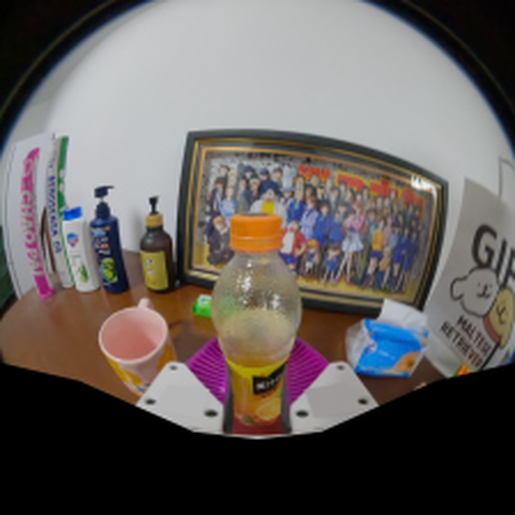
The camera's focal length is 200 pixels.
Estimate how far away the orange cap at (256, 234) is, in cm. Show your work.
Physical size ≈ 1.6 cm
Edges: (256, 214), (256, 251)
Size in the image = 251 − 214 = 37 px
Distance from the camera = focal length × physical size / size in the image = 200 × 1.6 / 37 = 8.6 cm
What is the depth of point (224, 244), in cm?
43.0
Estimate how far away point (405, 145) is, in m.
0.336
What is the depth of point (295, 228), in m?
0.393
